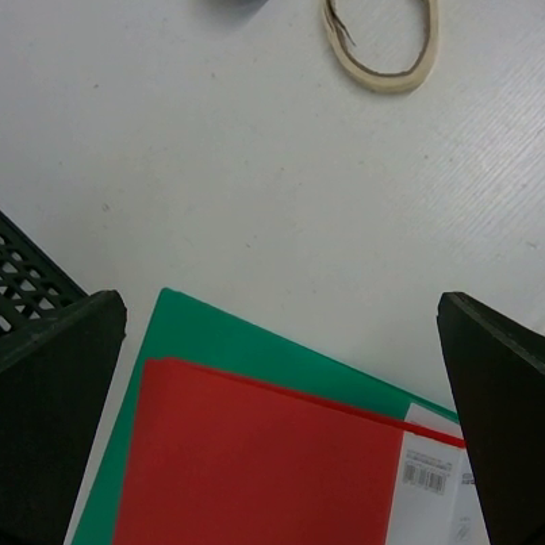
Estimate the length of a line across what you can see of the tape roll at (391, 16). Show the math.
Physical size: about 7.6 cm
Edges: (323, 16), (437, 16)
Apparent size = 437 - 323 = 114 px
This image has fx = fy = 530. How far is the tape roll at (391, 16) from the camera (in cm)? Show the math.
Distance = focal length * physical size / apparent size = 530 * 7.6 / 114 = 35.3 cm
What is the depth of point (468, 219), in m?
0.34
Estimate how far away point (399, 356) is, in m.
0.35
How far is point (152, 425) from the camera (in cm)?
39.4
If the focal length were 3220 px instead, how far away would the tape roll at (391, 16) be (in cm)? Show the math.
Distance = focal length * physical size / apparent size = 3220 * 7.6 / 114 = 214.7 cm
